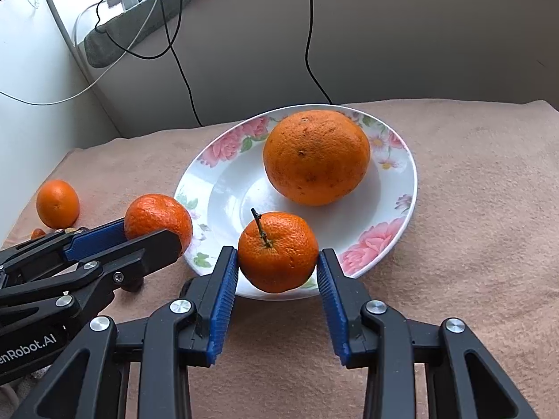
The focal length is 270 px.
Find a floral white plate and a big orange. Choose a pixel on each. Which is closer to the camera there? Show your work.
Floral white plate: pixel (224, 181), depth ≈ 23.0 cm
Big orange: pixel (315, 153), depth ≈ 16.0 cm
Comparison: 16.0 < 23.0
Closer to the camera: big orange
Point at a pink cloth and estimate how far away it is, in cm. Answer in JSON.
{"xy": [291, 410], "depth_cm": 10.8}
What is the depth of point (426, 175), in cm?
19.3
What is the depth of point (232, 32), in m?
0.368
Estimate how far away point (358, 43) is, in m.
0.348
